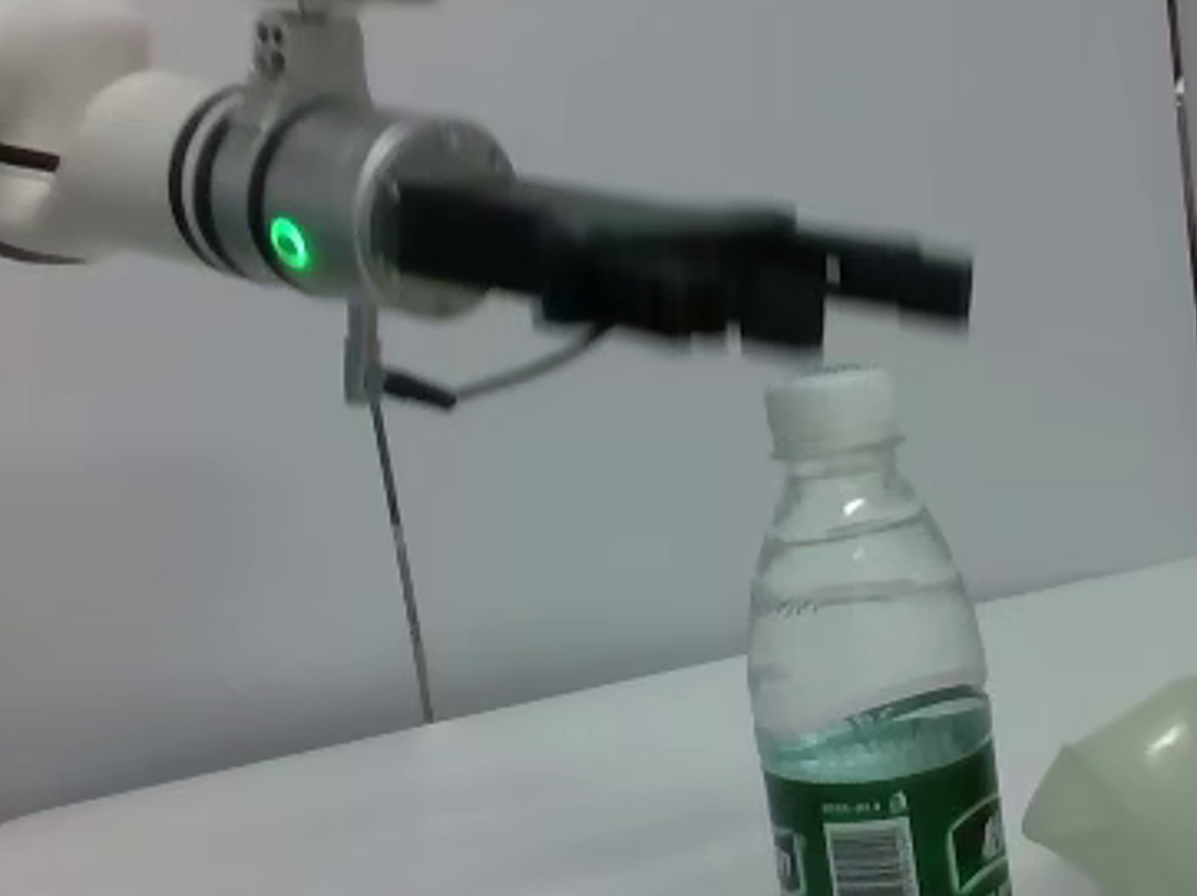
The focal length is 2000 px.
Question: If the bottle located at column 867, row 669 were set centered on the cap located at column 838, row 408, would some of the cap located at column 838, row 408 still show around it when seen from above?
Answer: No

Question: If a slot were cut just big enough for the cap located at column 838, row 408 to pass through lying flat, could the bottle located at column 867, row 669 also pass through it?
Answer: No

